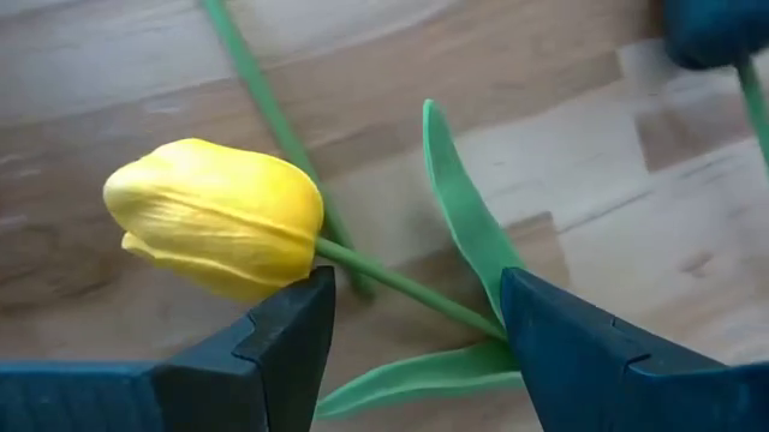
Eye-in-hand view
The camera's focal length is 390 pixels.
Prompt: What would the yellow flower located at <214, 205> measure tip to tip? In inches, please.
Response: 1.9 in.

